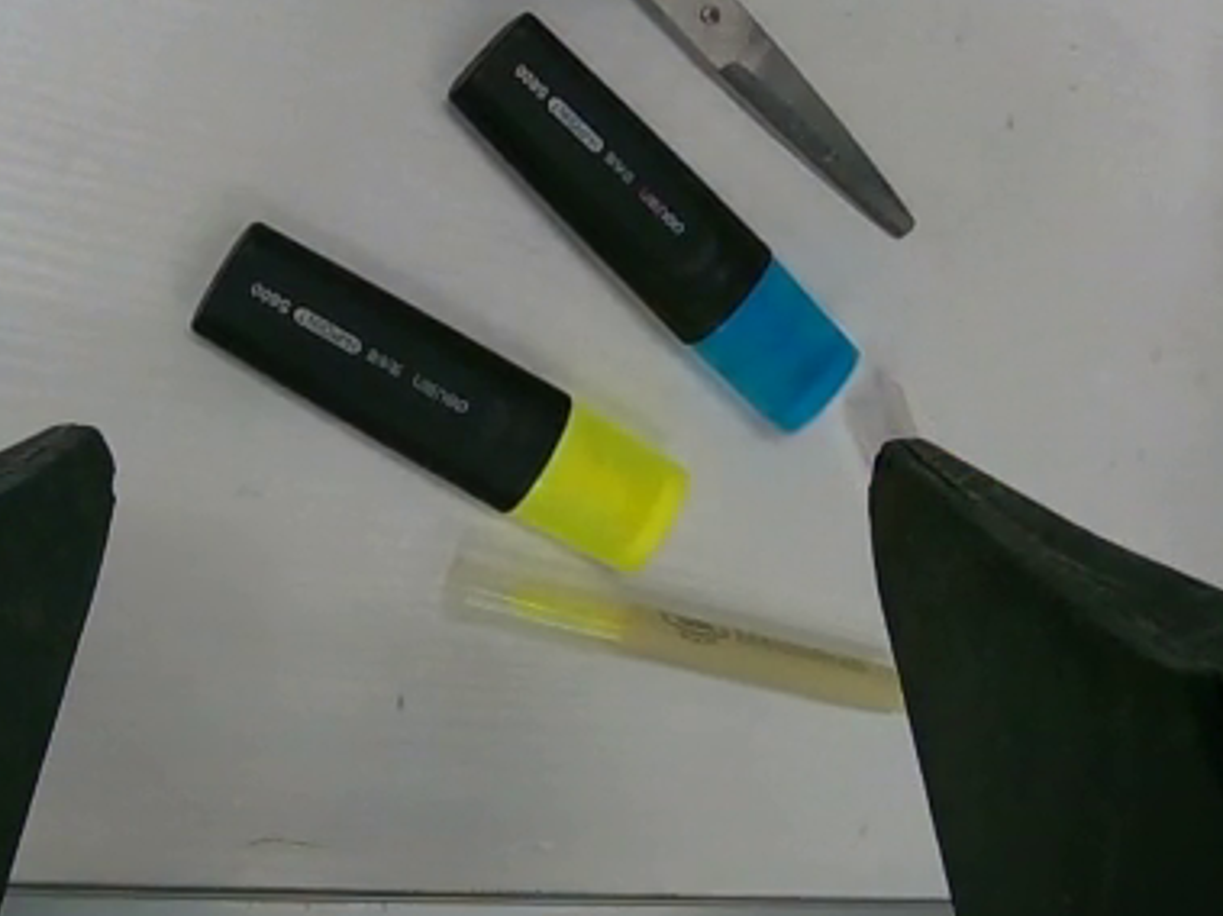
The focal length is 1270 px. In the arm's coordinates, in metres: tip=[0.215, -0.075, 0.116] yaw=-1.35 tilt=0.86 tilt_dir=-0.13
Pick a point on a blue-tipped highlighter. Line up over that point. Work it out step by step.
Blue-tipped highlighter: at (624, 195)
Going straight down, the gripper lands at: (314, 362)
Error right in the picture ≈ 0.062 m
Error up in the picture ≈ 0.032 m
Picture right, in the arm's axes = (cos(yaw), sin(yaw)) = (cos(-1.35), sin(-1.35)) = (0.219, -0.976)
Picture up, in the arm's axes = (-sin(yaw), cos(yaw)) = (0.976, 0.219)
Move = error right × picture right + error up × picture up = 0.062 × (0.219, -0.976) + 0.032 × (0.976, 0.219) = (0.045, -0.054) m
Target = tip + move = (0.215, -0.075) + (0.045, -0.054) = (0.260, -0.129) m
Length of the move = √(0.045² + (-0.054)²) = 0.070 m
Lined up before moving (within 0.02 m)? 0.070 ≥ 0.02, so no
